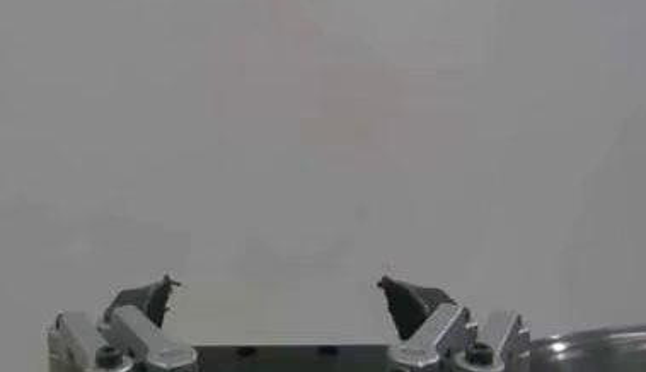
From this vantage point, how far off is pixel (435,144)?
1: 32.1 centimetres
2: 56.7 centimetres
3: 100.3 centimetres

2: 56.7 centimetres

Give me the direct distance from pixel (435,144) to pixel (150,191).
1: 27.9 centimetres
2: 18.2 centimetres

1: 27.9 centimetres

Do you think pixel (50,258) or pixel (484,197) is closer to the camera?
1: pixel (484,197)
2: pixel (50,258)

2: pixel (50,258)

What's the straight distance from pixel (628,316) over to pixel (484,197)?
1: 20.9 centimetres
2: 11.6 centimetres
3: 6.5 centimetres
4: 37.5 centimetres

1: 20.9 centimetres

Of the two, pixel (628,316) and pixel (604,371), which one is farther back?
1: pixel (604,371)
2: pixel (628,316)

2: pixel (628,316)

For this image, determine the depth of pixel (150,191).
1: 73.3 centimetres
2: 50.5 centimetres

2: 50.5 centimetres

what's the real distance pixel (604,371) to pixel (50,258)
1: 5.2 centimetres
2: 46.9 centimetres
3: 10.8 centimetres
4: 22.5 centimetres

2: 46.9 centimetres

